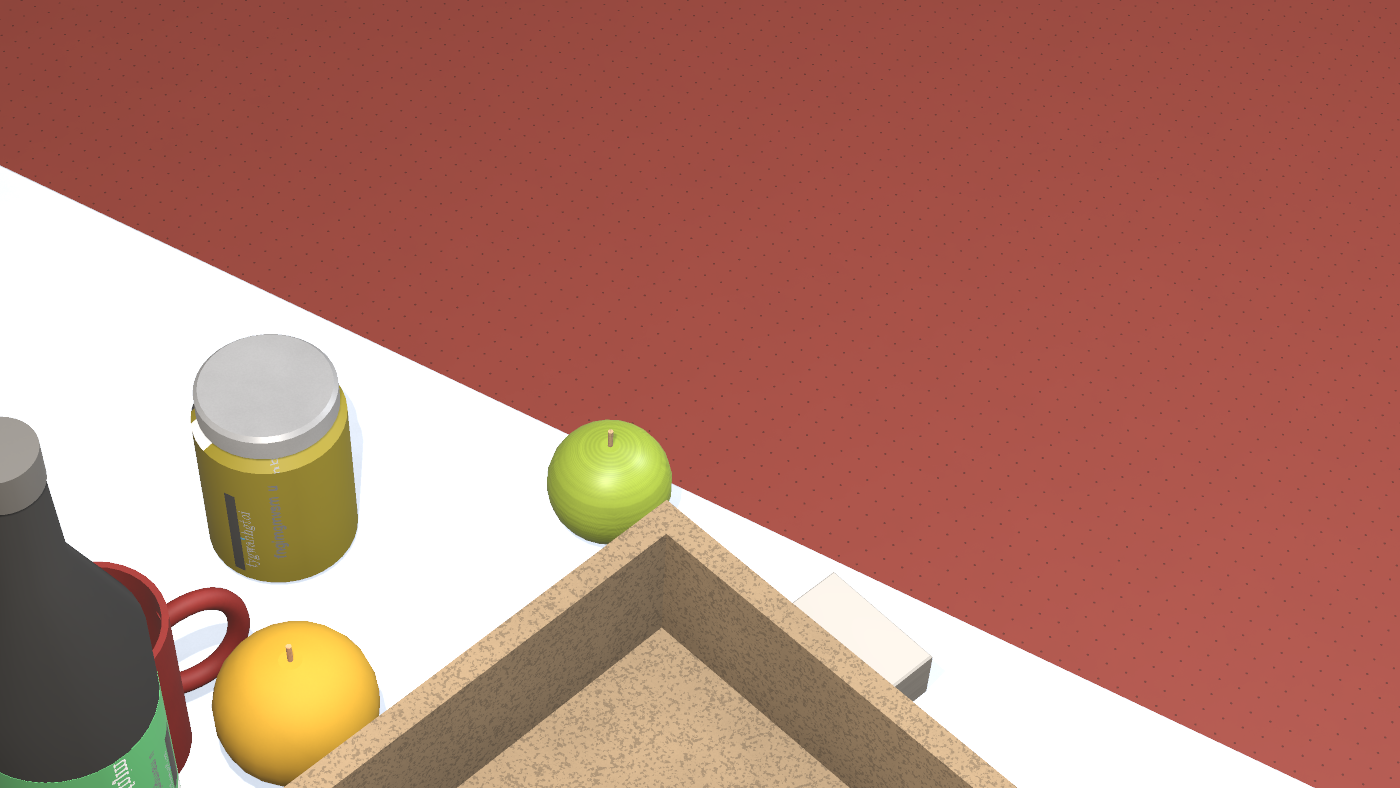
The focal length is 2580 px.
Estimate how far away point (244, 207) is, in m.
2.22
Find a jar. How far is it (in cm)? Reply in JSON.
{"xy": [274, 458], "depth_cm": 115.4}
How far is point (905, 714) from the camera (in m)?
1.10
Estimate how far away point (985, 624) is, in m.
1.96
